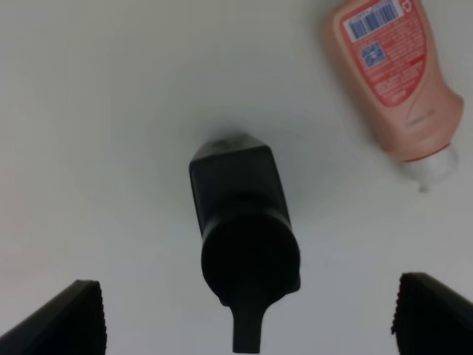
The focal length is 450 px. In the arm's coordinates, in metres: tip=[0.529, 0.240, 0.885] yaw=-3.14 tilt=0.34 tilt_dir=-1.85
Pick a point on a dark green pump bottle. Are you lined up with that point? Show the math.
Dark green pump bottle: at (244, 245)
Spot straight below the gripper: (248, 278)
Error right in the image ≈ -0.001 m
Error up in the image ≈ 0.010 m
Image right, in the arm's axes = (cos(yaw), sin(yaw)) = (cos(-3.14), sin(-3.14)) = (-1.000, -0.002)
Image up, in the arm's axes = (-sin(yaw), cos(yaw)) = (0.002, -1.000)
Move = error right × image right + error up × image up = -0.001 × (-1.000, -0.002) + 0.010 × (0.002, -1.000) = (0.001, -0.010) m
New position = tip + move = (0.529, 0.240) + (0.001, -0.010) = (0.530, 0.230) m
Distance to move = √(0.001² + (-0.010)²) = 0.010 m
Lined up (within 0.02 m)? 0.010 < 0.02, so yes
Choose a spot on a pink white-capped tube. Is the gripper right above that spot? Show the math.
Pink white-capped tube: at (399, 82)
Spot straight below the gripper: (248, 278)
Error right in the image ≈ 0.089 m
Error up in the image ≈ 0.070 m
Image right, in the arm's axes = (cos(yaw), sin(yaw)) = (cos(-3.14), sin(-3.14)) = (-1.000, -0.002)
Image up, in the arm's axes = (-sin(yaw), cos(yaw)) = (0.002, -1.000)
Move = error right × image right + error up × image up = 0.089 × (-1.000, -0.002) + 0.070 × (0.002, -1.000) = (-0.089, -0.070) m
New position = tip + move = (0.529, 0.240) + (-0.089, -0.070) = (0.440, 0.170) m
Distance to move = √((-0.089)² + (-0.070)²) = 0.113 m
Lined up (within 0.02 m)? 0.113 ≥ 0.02, so no
